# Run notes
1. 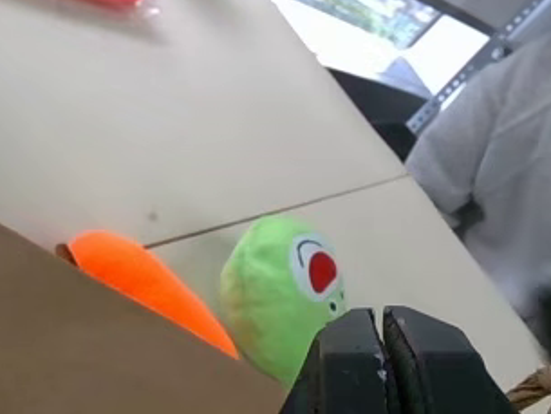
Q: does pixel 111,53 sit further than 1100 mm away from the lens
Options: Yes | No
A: No
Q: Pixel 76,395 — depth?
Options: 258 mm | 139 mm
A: 258 mm
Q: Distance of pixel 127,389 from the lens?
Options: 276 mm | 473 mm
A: 276 mm
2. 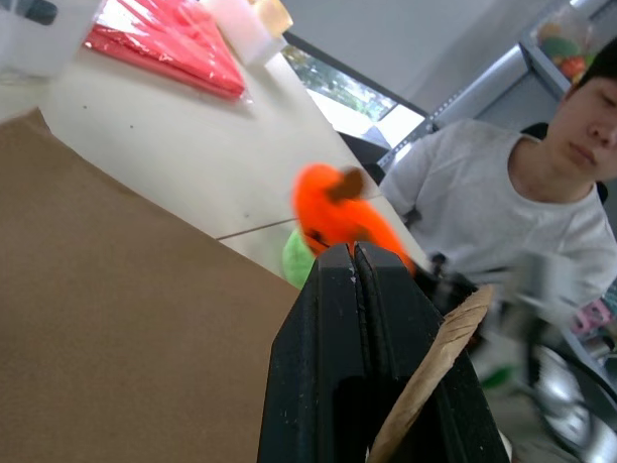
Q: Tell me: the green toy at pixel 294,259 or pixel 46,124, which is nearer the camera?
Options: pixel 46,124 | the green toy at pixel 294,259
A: pixel 46,124
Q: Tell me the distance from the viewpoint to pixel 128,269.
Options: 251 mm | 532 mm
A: 251 mm
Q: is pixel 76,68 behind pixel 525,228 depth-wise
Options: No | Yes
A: No
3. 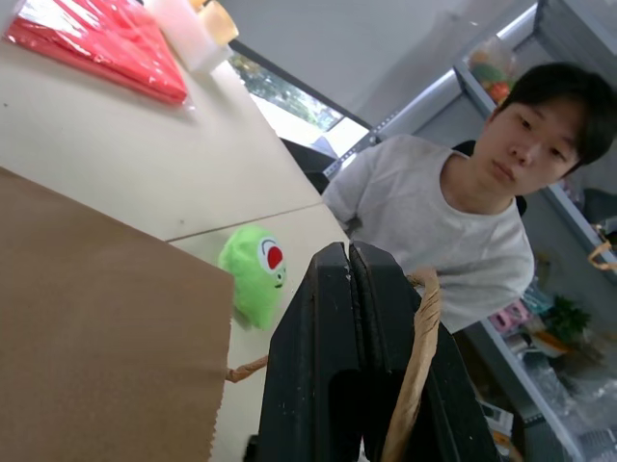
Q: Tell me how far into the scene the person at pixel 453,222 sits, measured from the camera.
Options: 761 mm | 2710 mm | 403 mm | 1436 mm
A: 761 mm
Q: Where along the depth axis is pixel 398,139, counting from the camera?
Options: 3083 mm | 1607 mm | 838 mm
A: 838 mm
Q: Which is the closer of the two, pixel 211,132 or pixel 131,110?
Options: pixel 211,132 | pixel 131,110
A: pixel 131,110
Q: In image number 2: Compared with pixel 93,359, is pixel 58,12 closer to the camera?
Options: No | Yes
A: No
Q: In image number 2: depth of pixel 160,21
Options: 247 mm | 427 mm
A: 427 mm
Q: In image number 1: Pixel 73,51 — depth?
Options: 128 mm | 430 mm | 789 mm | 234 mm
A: 430 mm
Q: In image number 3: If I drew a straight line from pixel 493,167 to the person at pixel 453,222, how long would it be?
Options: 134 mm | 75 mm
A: 134 mm
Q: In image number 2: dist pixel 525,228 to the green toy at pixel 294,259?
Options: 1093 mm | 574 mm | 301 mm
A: 574 mm
